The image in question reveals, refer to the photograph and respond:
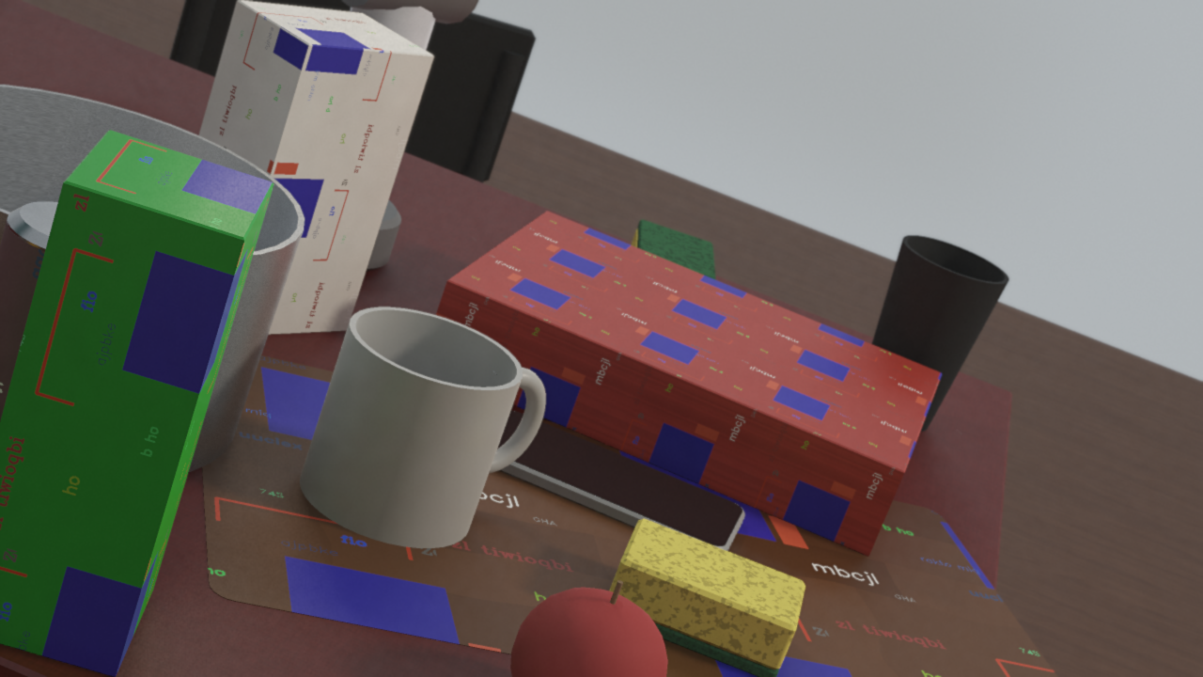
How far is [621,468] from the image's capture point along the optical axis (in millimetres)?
1153

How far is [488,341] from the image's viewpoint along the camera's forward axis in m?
1.041

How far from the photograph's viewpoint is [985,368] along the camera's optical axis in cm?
500.5

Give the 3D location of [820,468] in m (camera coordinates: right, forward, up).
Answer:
(0.121, 1.169, -0.072)

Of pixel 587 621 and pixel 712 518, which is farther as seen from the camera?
pixel 712 518

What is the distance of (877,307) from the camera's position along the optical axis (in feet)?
16.961

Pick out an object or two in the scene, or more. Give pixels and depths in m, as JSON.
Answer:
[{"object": "box", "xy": [319, 137], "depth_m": 1.139}, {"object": "cup", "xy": [937, 307], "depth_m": 1.359}]

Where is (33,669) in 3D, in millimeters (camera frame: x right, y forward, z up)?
(-216, 803, -125)

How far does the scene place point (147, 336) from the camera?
767 mm

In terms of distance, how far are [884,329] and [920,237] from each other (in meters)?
0.070

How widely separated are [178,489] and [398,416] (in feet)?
0.529

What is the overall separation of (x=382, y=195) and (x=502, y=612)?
0.314 metres

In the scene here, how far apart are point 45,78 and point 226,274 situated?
777 millimetres

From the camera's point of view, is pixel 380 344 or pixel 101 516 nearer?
pixel 101 516

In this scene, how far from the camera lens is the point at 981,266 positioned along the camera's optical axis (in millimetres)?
1409

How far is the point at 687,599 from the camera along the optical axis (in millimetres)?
991

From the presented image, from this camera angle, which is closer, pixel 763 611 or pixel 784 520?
pixel 763 611

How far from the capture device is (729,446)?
3.870 feet
